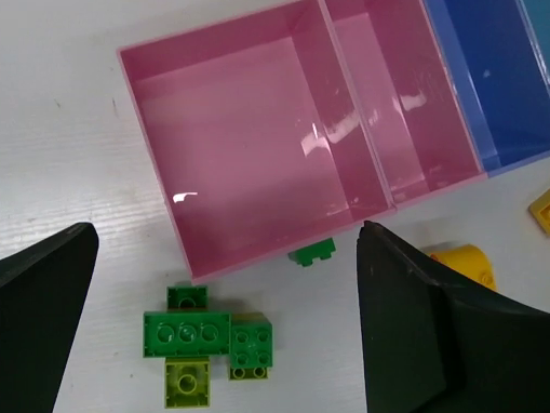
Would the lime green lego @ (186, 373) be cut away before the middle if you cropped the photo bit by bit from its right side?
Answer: no
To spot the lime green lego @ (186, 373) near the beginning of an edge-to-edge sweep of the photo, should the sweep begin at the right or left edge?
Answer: left
